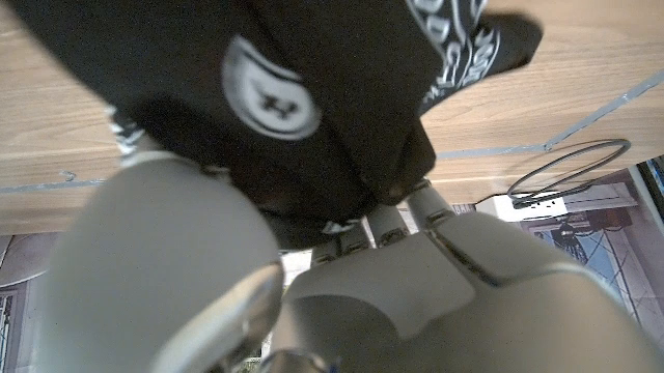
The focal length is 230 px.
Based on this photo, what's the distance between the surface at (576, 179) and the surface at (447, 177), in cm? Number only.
26.3
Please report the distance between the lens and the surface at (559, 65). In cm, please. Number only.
17.8
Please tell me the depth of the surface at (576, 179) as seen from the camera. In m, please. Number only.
0.428
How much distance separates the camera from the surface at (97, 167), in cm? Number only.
28.5
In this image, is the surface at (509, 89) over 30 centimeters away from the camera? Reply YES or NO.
NO
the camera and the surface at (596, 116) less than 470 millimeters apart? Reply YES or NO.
YES
